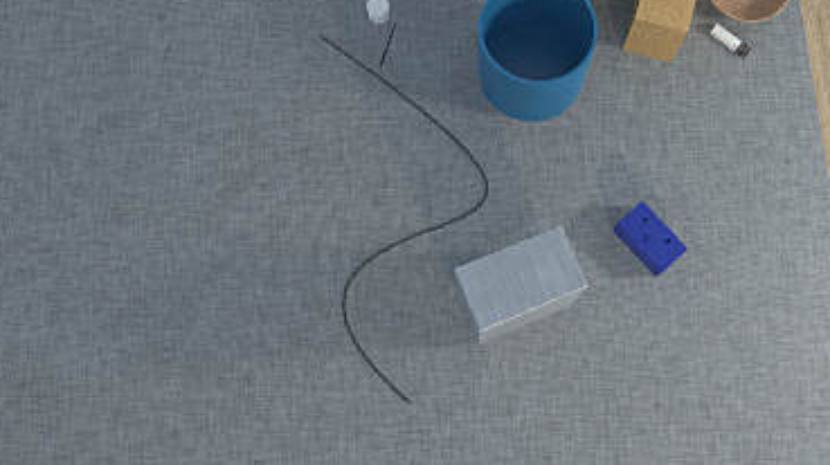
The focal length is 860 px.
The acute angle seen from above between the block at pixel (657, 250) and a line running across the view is 50°.
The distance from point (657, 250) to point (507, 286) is 213 mm.
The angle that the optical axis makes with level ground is 78°.
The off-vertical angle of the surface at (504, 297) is 90°.
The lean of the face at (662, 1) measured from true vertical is 90°.
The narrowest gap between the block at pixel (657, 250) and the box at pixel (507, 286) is 77 mm.
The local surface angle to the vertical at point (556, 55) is 90°.
